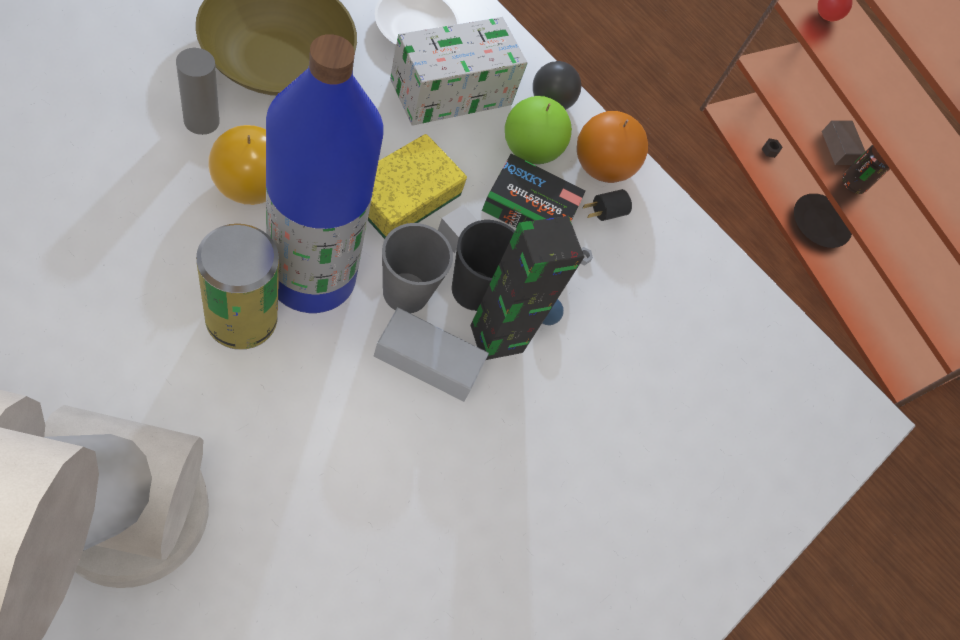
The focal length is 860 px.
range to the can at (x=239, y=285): 699 millimetres
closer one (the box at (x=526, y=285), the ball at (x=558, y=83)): the box
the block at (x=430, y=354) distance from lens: 806 millimetres
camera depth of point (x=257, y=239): 721 millimetres
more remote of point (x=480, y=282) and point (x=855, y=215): point (x=855, y=215)
